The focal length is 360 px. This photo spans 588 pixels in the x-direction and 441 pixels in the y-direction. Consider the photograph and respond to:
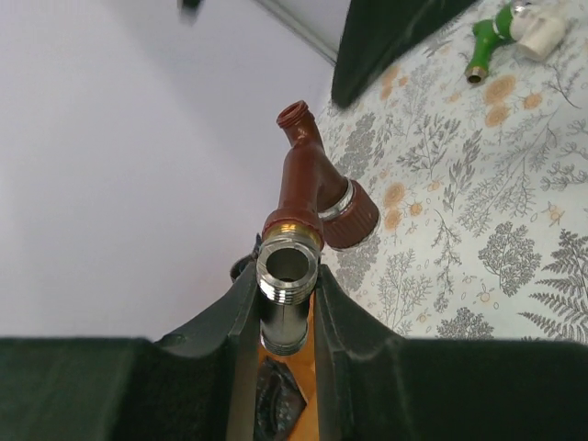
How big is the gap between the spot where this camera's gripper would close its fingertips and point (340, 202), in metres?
0.067

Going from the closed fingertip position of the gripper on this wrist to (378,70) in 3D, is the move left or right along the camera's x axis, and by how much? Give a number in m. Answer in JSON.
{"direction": "right", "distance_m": 0.037}

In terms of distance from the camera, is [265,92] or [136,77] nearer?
[136,77]

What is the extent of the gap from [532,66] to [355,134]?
31.3 centimetres

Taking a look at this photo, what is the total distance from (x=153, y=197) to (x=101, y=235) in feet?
0.377

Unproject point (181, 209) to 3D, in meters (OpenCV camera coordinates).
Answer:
(-0.229, -0.031, 0.714)

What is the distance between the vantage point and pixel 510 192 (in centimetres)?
36.4

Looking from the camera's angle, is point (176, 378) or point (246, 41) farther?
point (246, 41)

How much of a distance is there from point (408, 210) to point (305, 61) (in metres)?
0.569

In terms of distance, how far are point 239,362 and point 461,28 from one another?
63.0 centimetres

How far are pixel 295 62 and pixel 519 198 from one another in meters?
0.664

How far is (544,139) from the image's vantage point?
357mm

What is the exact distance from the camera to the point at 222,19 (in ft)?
2.524

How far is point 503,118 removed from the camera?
0.408 meters

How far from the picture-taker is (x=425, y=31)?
138 mm

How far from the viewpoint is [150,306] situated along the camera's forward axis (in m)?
0.678

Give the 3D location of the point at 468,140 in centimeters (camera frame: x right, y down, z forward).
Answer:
(21.3, -10.6, 44.0)

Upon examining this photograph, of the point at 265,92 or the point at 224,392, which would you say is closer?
the point at 224,392

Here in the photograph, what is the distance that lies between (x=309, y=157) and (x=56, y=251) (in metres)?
0.598

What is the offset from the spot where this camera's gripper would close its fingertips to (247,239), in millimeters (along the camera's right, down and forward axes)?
(-102, 12, 633)

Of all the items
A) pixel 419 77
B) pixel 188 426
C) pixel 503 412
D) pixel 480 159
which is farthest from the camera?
pixel 419 77

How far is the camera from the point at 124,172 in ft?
2.175

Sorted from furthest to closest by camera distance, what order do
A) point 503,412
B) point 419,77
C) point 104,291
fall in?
1. point 104,291
2. point 419,77
3. point 503,412

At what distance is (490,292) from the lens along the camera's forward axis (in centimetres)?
33.8

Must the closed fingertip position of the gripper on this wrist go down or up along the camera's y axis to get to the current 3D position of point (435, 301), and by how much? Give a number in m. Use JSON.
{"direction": "down", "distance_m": 0.064}

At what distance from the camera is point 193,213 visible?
2.380 ft

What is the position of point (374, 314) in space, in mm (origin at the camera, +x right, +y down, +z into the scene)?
(98, 112, 447)
